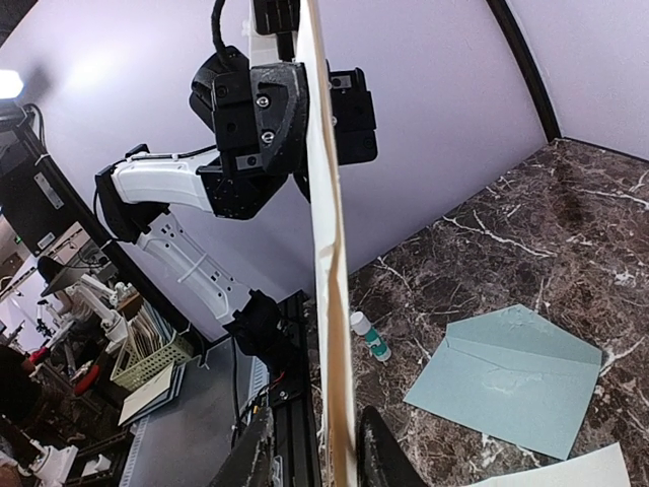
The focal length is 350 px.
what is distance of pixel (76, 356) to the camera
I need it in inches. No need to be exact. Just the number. 113
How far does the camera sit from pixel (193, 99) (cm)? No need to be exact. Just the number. 29
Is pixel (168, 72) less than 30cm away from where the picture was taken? No
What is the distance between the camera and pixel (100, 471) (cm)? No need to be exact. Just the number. 59
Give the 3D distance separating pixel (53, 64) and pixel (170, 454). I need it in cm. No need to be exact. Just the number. 84
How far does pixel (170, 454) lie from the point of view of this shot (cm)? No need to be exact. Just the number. 55
